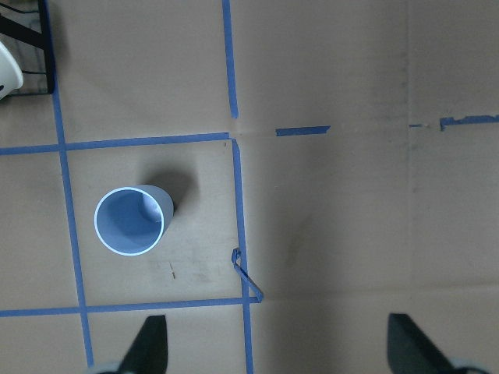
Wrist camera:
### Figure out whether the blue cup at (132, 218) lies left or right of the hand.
left

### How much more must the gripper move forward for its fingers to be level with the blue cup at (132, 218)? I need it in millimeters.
~329 millimeters

